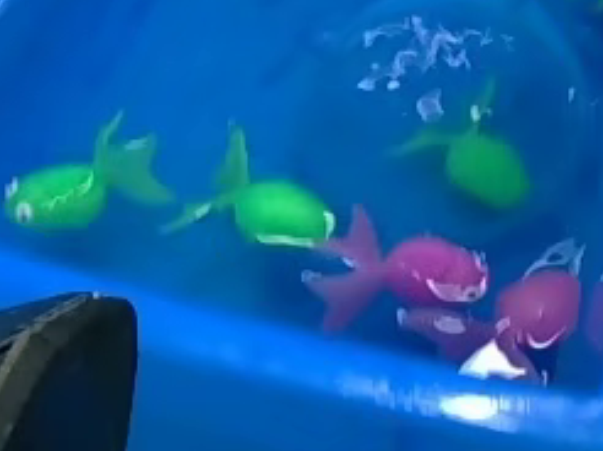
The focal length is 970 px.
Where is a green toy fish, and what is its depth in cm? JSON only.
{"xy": [55, 197], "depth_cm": 21.1}
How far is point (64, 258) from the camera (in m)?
0.21
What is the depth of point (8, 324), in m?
0.08
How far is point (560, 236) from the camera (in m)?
0.22
